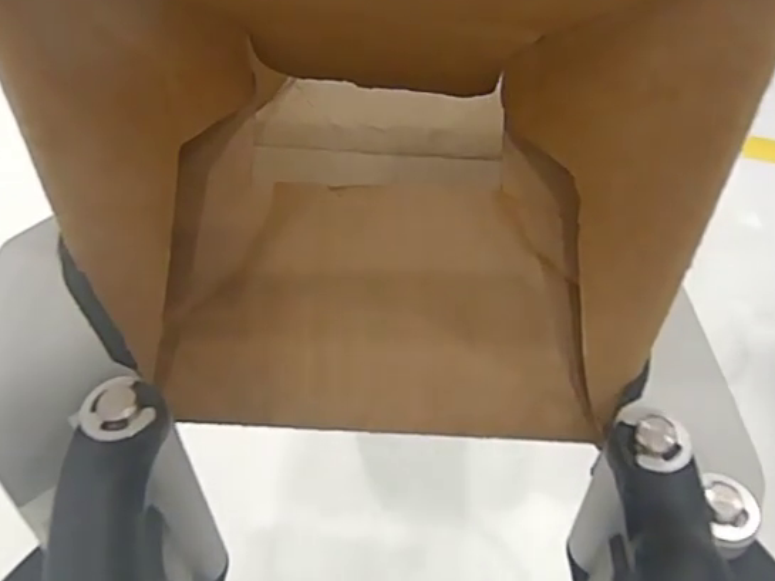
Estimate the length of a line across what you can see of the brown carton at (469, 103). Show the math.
Actual size ≈ 8.0 cm
Edge pixels: (2, 81), (752, 117)
Apparent size = √((752 - 2)² + (117 - 81)²) = 751 px
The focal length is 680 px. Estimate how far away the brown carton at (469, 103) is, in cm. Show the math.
Depth = focal length × actual size / apparent size = 680 × 8.0 / 751 = 7.2 cm
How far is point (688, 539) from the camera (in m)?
0.078
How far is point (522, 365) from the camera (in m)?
0.109
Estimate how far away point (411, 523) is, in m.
0.304
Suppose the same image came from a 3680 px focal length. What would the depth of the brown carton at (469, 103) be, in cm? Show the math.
Depth = focal length × actual size / apparent size = 3680 × 8.0 / 751 = 39.2 cm
